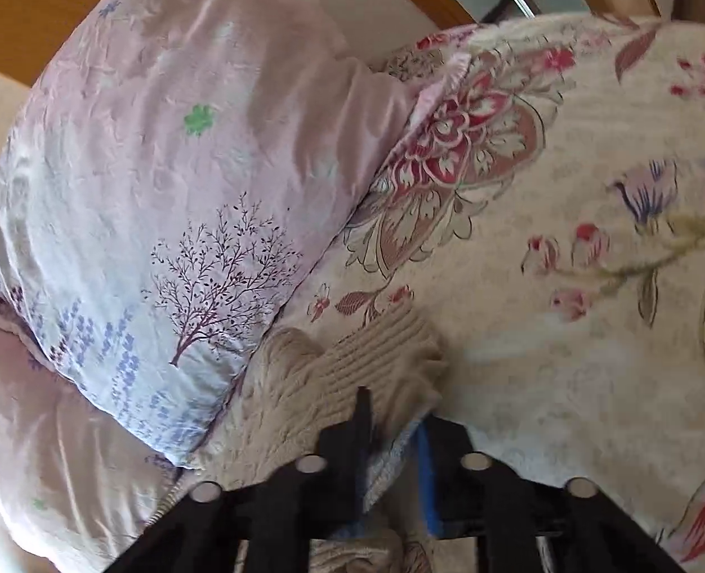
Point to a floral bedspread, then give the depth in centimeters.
(645, 281), 8.3 centimeters
